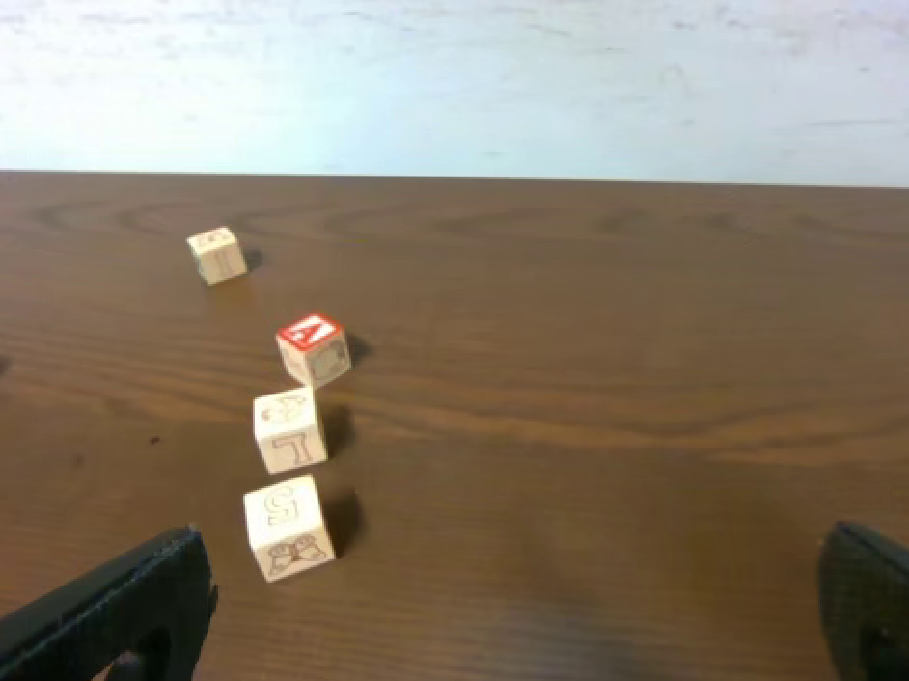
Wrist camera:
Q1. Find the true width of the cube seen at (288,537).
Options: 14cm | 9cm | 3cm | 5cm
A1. 3cm

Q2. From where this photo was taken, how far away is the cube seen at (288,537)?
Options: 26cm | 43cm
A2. 26cm

